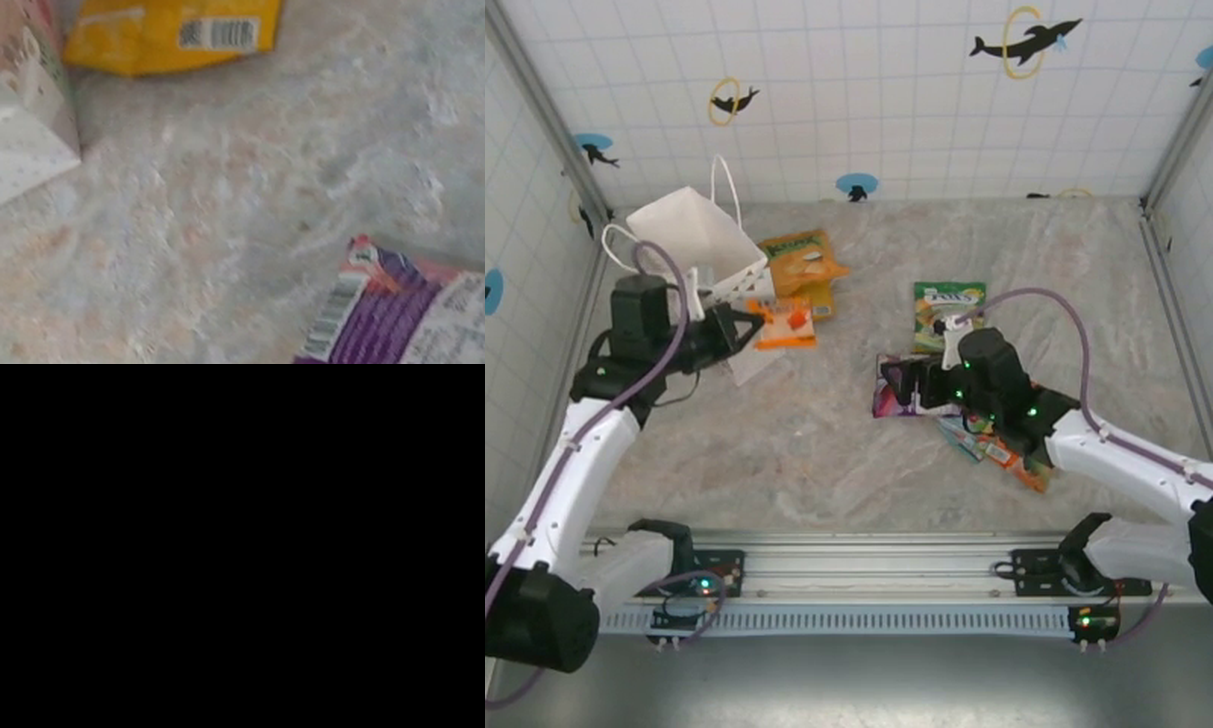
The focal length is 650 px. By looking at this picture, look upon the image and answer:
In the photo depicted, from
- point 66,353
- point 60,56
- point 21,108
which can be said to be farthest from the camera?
point 60,56

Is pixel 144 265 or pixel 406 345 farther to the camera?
pixel 144 265

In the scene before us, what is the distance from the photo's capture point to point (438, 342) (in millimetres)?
206

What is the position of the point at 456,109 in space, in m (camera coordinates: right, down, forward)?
(0.089, -0.030, 0.288)

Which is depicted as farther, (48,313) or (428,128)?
(48,313)

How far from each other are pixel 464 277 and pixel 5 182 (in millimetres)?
246

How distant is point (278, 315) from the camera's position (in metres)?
0.267

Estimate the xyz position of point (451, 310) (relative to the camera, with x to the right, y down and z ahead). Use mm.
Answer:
(66, 41, 213)

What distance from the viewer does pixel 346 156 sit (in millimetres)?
296

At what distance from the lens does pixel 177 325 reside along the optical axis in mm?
282

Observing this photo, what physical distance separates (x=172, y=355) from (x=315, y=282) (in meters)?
0.068

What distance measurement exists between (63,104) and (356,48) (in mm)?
161

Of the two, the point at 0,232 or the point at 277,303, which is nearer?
the point at 277,303

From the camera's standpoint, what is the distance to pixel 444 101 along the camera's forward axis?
0.292 meters

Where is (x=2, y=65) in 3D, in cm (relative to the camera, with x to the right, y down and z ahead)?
(-11.6, -5.7, 30.6)

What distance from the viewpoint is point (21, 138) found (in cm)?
33.2

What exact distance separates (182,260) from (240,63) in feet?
0.379

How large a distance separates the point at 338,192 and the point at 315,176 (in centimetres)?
1.4

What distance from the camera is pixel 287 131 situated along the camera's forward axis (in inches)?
12.42

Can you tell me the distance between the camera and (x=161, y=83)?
36.8 cm

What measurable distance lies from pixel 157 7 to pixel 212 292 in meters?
0.172

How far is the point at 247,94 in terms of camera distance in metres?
0.337

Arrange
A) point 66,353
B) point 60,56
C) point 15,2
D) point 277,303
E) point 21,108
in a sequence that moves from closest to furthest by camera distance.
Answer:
point 277,303, point 66,353, point 21,108, point 15,2, point 60,56
